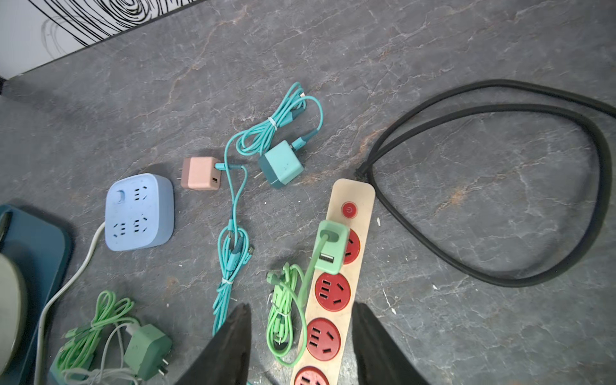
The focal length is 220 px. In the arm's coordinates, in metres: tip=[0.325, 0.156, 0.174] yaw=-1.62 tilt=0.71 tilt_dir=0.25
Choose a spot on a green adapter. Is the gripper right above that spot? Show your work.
Green adapter: pixel (329, 246)
Spot straight below the gripper: (334, 272)
Error right in the picture ≈ 0.002 m
Error up in the picture ≈ 0.026 m
Picture right, in the arm's axes = (cos(yaw), sin(yaw)) = (cos(-1.62), sin(-1.62)) = (-0.049, -0.999)
Picture up, in the arm's axes = (-sin(yaw), cos(yaw)) = (0.999, -0.049)
Move = error right × picture right + error up × picture up = 0.002 × (-0.049, -0.999) + 0.026 × (0.999, -0.049) = (0.026, -0.003) m
Target = tip + move = (0.325, 0.156) + (0.026, -0.003) = (0.351, 0.153) m
Length of the move = √(0.026² + (-0.003)²) = 0.026 m
Lined up (within 0.02 m)? 0.026 ≥ 0.02, so no
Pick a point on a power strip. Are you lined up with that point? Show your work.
Power strip: pixel (350, 196)
Spot straight below the gripper: (334, 272)
Error right in the picture ≈ 0.018 m
Error up in the picture ≈ 0.074 m
Picture right, in the arm's axes = (cos(yaw), sin(yaw)) = (cos(-1.62), sin(-1.62)) = (-0.049, -0.999)
Picture up, in the arm's axes = (-sin(yaw), cos(yaw)) = (0.999, -0.049)
Move = error right × picture right + error up × picture up = 0.018 × (-0.049, -0.999) + 0.074 × (0.999, -0.049) = (0.073, -0.022) m
Target = tip + move = (0.325, 0.156) + (0.073, -0.022) = (0.398, 0.134) m
Length of the move = √(0.073² + (-0.022)²) = 0.076 m
Lined up (within 0.02 m)? 0.076 ≥ 0.02, so no
